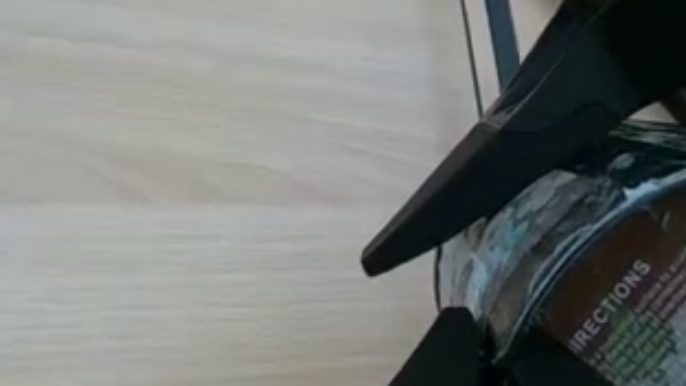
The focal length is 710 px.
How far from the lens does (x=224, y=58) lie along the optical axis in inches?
11.44

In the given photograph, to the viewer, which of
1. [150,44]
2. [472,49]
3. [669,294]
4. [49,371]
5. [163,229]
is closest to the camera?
[669,294]

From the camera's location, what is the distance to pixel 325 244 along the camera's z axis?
0.899ft

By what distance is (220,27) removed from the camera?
295mm

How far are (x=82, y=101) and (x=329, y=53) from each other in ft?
0.33

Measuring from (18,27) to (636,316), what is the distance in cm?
24.6

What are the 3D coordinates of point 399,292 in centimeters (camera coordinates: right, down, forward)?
(2.3, 3.9, 27.5)

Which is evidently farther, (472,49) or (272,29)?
(472,49)

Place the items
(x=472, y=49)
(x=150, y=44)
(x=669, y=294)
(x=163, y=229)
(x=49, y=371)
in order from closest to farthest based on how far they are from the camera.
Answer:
(x=669, y=294) → (x=49, y=371) → (x=163, y=229) → (x=150, y=44) → (x=472, y=49)

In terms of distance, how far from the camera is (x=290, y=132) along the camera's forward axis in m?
0.29

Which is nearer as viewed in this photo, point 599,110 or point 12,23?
point 599,110

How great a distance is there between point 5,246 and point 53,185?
2.6 cm

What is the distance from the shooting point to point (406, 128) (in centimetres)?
30.2

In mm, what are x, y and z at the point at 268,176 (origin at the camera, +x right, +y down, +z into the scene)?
(-28, -6, 278)

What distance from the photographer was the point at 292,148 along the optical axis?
28.5 cm

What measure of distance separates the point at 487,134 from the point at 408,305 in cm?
15.7

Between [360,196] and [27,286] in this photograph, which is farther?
[360,196]

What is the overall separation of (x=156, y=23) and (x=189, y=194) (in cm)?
7.2

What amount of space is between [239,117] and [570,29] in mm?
181

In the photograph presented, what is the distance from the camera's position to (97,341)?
0.24 metres

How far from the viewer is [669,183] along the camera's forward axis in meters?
0.10

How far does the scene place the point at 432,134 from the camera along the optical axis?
305 mm

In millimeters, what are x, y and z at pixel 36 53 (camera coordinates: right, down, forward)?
(-112, -51, 270)
